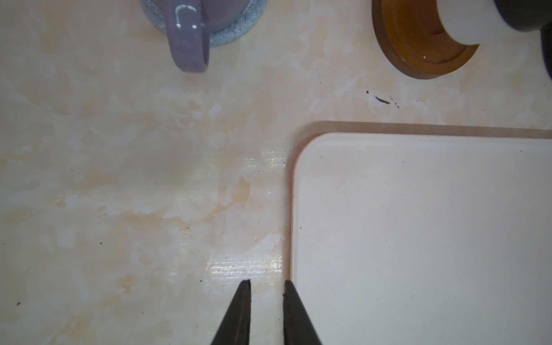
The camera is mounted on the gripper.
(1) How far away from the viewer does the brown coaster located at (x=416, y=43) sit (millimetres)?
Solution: ~185mm
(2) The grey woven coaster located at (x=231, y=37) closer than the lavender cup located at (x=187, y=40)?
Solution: No
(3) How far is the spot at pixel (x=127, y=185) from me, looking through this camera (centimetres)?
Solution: ~15.4cm
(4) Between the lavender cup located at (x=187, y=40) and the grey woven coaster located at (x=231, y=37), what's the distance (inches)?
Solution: ~3.1in
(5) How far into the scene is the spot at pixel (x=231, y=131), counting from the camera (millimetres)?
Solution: ~167mm
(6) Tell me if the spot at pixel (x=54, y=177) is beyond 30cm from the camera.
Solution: No
